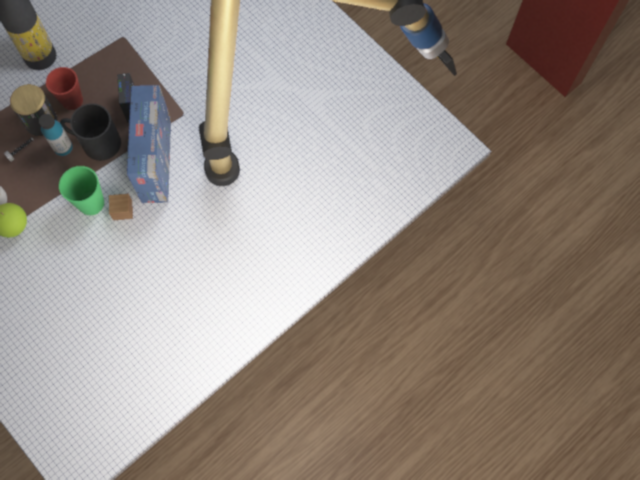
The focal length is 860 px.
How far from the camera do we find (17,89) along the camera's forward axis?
184.3 cm

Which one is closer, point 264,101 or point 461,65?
point 264,101

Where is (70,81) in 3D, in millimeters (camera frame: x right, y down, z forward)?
(-560, -356, 1927)

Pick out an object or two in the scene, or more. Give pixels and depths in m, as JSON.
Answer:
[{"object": "can", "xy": [31, 107], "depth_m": 1.829}]

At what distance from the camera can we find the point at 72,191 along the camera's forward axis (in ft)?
6.023

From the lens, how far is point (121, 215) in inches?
72.43

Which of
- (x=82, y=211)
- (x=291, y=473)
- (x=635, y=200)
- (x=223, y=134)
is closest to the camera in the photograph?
(x=223, y=134)

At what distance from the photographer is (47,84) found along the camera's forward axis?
6.139 ft

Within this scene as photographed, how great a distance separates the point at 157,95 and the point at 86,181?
0.806ft

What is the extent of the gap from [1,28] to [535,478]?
1.884 m

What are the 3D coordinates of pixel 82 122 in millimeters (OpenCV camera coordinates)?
(-520, -257, 1879)

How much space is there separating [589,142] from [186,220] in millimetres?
1580

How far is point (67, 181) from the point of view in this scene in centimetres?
180.4

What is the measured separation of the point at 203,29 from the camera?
2.028m

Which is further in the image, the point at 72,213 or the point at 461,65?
the point at 461,65

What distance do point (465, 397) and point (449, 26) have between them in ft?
4.264

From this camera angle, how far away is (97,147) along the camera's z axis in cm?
184.7

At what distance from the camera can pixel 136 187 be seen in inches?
70.56
